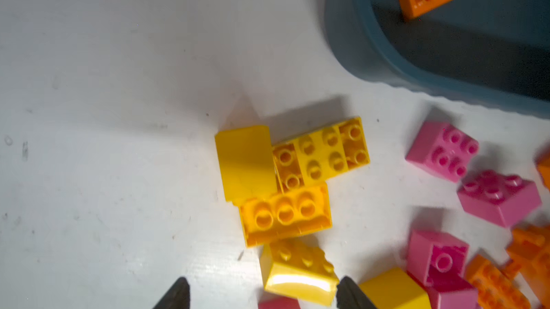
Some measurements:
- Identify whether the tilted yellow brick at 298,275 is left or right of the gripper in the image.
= right
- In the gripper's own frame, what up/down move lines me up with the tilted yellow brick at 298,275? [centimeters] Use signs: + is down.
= 4.3
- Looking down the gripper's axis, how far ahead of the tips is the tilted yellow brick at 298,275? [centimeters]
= 4.0
